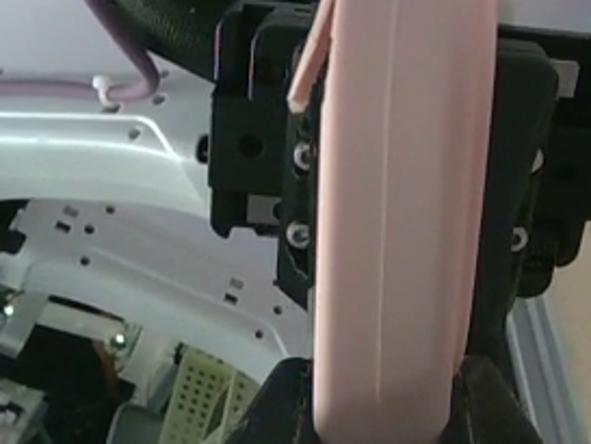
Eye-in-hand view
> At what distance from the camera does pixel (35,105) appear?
39.1 cm
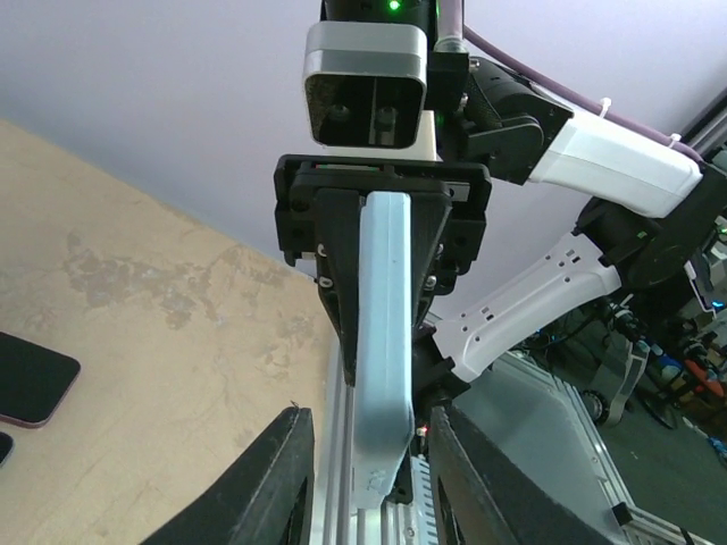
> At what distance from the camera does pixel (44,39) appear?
60.9 cm
